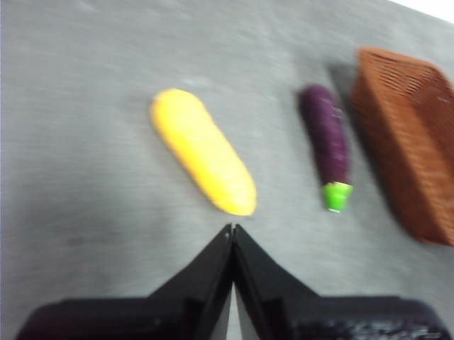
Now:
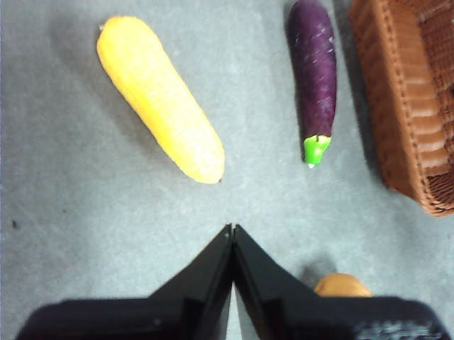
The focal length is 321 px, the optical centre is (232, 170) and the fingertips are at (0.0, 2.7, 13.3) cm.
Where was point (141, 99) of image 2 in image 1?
[184, 147]
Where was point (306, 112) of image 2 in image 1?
[322, 165]
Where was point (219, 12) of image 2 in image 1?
[246, 97]
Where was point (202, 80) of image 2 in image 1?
[233, 141]
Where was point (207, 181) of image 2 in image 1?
[239, 212]
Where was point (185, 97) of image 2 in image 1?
[222, 143]
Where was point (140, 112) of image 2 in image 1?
[182, 158]
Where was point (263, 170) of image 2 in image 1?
[289, 214]
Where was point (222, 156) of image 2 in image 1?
[253, 190]
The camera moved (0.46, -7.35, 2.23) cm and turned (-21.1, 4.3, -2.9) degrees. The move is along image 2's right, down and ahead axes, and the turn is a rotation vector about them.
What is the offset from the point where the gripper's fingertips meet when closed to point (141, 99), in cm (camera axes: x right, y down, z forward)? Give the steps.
Match in image 1: (184, 147)
Lens distortion: small
With the camera's turn undone = (184, 147) rotated by (21.1, -4.3, 2.9) degrees = (157, 14)
Parallax in y = 14 − 99 = -85 px
Pixels from centre = 14 − 170 = -156 px
Depth = (focal length × move down − pixels from centre × move ahead) / parallax = (321 × (-7.35) − (-156) × 2.23) / (-85) = (-2359.35 − (-347.88)) / (-85) = -2011.47 / (-85) = 23.7 cm
Right of the camera = (x − centre x) × depth / focal length = (141 − 232) × 23.7 / 321 = -6.7 cm
Down from the camera = (y − centre y) × depth / focal length = (99 − 170) × 23.7 / 321 = -5.2 cm
From the fingertips = (right, down, depth) − fingertips = (-6.7, -5.2, 23.7) − (0.0, 2.7, 13.3) = (-6.7, -7.9, 10.4) cm
If I closed now, would that point be between the fingertips? no
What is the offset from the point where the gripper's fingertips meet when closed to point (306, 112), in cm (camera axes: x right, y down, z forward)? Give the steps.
Match in image 1: (322, 165)
Lens distortion: small
With the camera's turn undone = (322, 165) rotated by (21.1, -4.3, 2.9) degrees = (305, 46)
Parallax in y = 46 − 112 = -66 px
Pixels from centre = 46 − 170 = -124 px
Depth = (focal length × move down − pixels from centre × move ahead) / parallax = (321 × (-7.35) − (-124) × 2.23) / (-66) = (-2359.35 − (-276.52)) / (-66) = -2082.83 / (-66) = 31.6 cm
Right of the camera = (x − centre x) × depth / focal length = (306 − 232) × 31.6 / 321 = 7.3 cm
Down from the camera = (y − centre y) × depth / focal length = (112 − 170) × 31.6 / 321 = -5.7 cm
From the fingertips = (right, down, depth) − fingertips = (7.3, -5.7, 31.6) − (0.0, 2.7, 13.3) = (7.3, -8.4, 18.3) cm
If I closed now, would that point be between the fingertips? no
